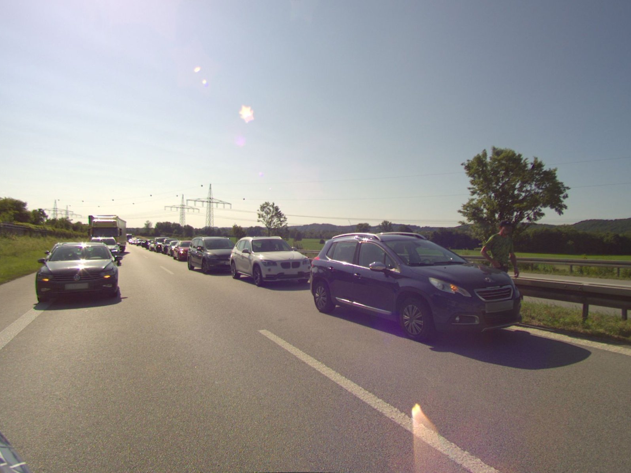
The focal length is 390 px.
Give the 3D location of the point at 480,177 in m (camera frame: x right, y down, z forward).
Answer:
(11.64, -4.08, 28.49)

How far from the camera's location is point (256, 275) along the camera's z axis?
12.5 meters

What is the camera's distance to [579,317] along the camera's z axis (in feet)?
23.3

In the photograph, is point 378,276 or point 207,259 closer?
point 378,276

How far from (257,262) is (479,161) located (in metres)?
21.6

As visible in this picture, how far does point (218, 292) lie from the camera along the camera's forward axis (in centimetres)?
1129

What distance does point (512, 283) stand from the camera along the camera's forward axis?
5595 millimetres

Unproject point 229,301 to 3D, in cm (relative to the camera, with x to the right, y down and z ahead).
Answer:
(-210, 154, 947)

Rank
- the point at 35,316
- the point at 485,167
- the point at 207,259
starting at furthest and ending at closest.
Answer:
the point at 485,167
the point at 207,259
the point at 35,316

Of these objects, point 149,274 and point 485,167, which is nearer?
point 149,274

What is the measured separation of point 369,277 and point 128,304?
586 cm

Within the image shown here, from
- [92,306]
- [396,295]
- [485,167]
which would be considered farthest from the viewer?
[485,167]

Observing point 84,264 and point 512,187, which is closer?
point 84,264

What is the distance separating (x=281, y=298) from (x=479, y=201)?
76.2 ft

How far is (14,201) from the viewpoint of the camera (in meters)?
45.6

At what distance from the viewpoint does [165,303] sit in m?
9.03

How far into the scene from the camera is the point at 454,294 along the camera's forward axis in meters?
5.22

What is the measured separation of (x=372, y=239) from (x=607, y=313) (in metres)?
5.15

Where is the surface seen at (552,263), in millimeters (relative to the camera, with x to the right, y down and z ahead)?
(11870, 1332, 20306)

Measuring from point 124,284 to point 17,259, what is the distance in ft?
73.0

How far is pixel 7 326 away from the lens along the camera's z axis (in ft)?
22.0

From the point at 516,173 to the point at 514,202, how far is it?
2.79 metres

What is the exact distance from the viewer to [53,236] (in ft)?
199
